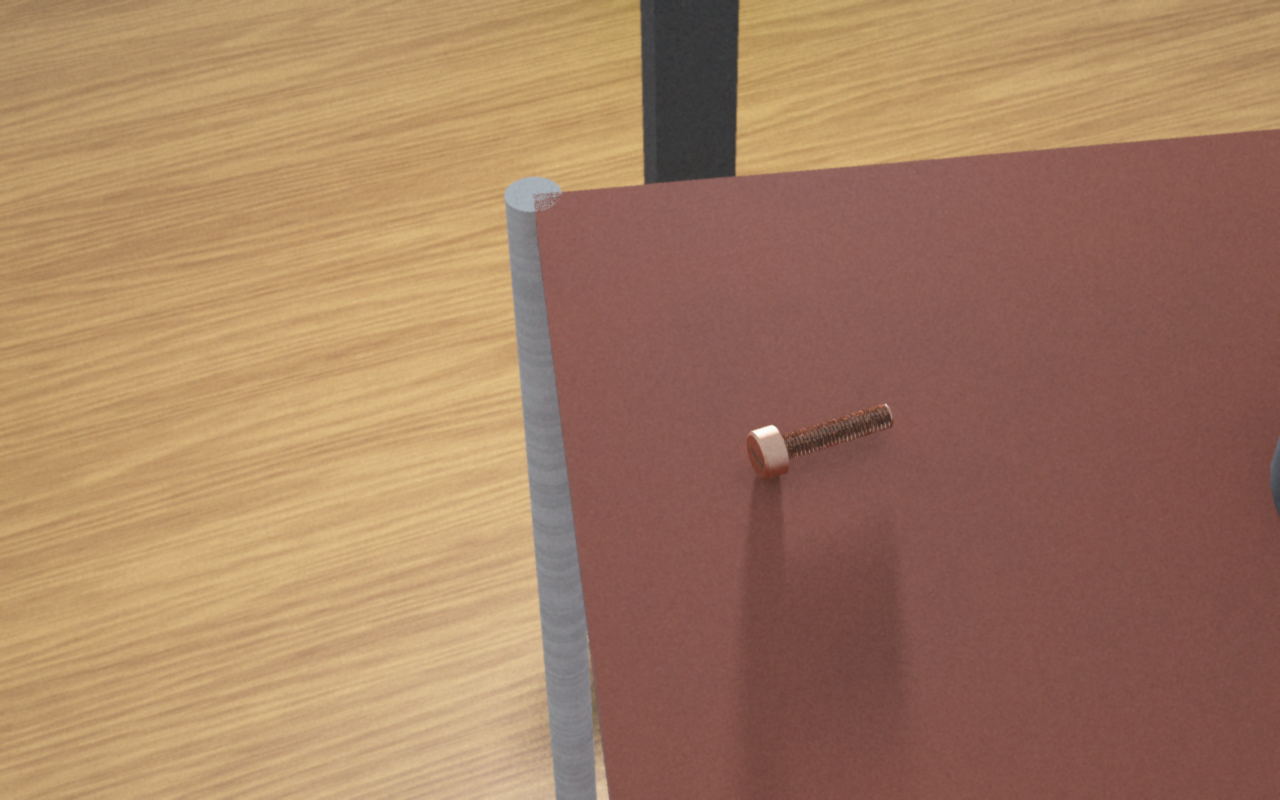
how far away is the point at (x=200, y=366) from the point at (x=741, y=428)
[m] 2.16 metres
In this picture, how far from the camera is the bolt at (x=811, y=439), in m? The depth is 0.35 metres.
Estimate the extra distance from the camera to the point at (x=882, y=156) compared with the point at (x=314, y=588). [m] The gap is 0.58 metres.
Estimate the distance between the camera and the point at (x=654, y=656). [m] Around 0.32 metres.
